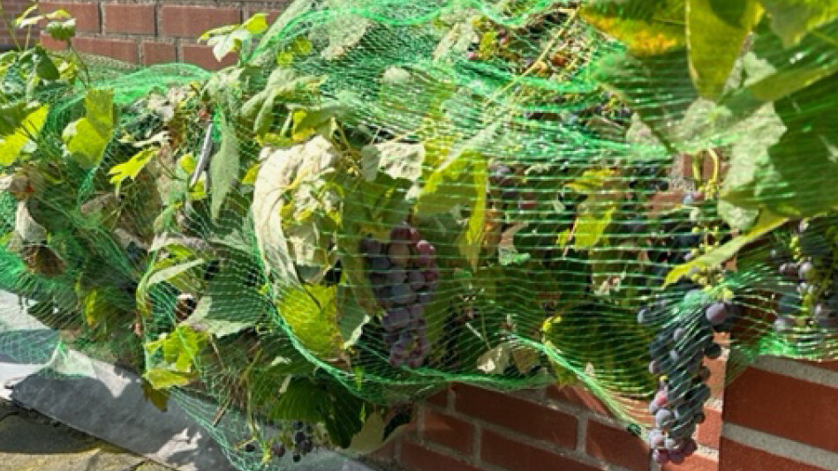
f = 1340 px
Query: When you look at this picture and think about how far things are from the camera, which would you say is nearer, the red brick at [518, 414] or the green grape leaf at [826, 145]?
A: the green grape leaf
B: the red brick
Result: A
